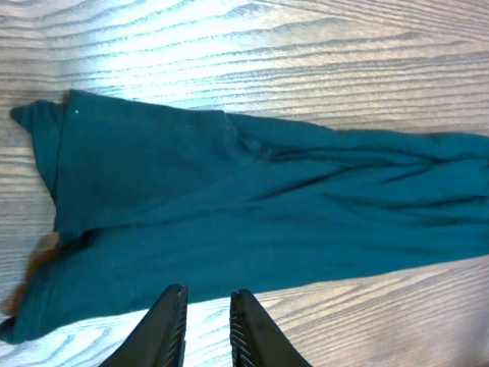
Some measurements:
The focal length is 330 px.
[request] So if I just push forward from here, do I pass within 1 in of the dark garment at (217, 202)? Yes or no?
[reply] no
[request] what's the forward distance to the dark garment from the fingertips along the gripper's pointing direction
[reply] 7.0 in
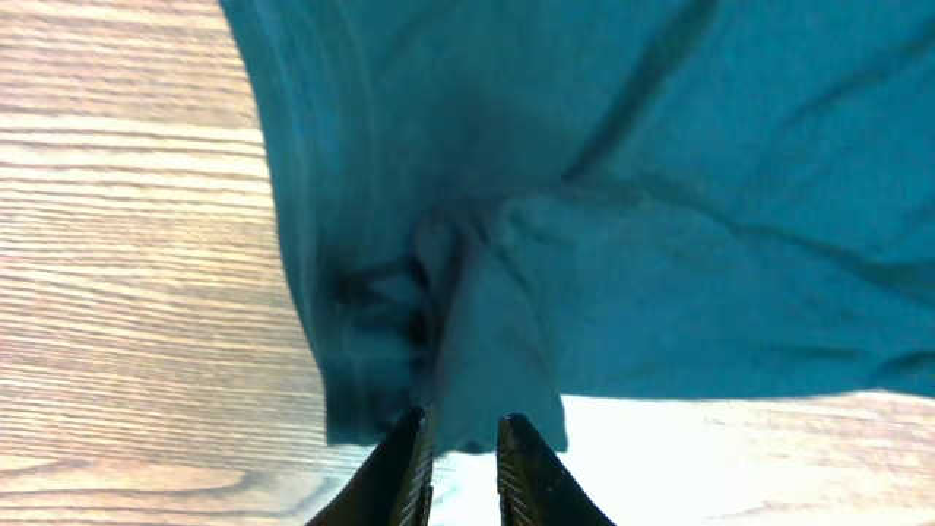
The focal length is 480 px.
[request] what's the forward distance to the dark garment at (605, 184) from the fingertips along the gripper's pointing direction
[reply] 5.1 in
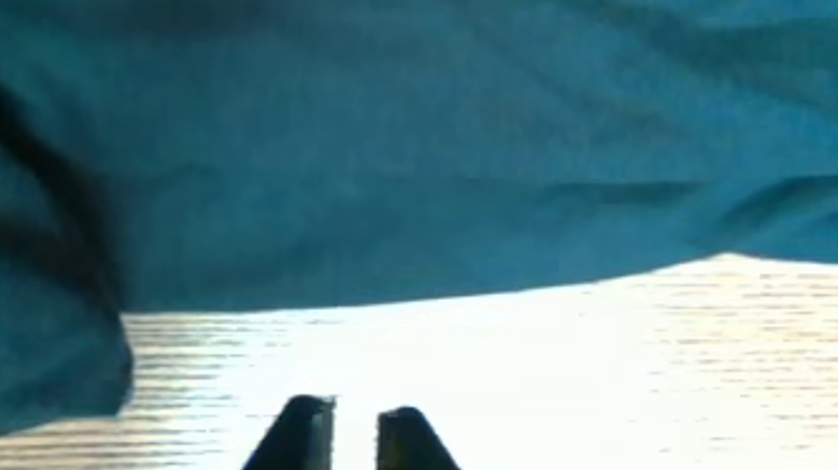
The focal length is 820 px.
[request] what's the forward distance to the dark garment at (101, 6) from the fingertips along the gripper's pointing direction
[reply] 4.2 in
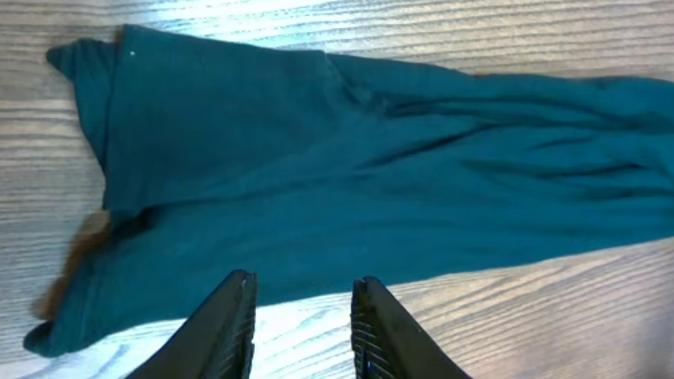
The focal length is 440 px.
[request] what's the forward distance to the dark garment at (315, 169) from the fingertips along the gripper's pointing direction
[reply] 7.0 in
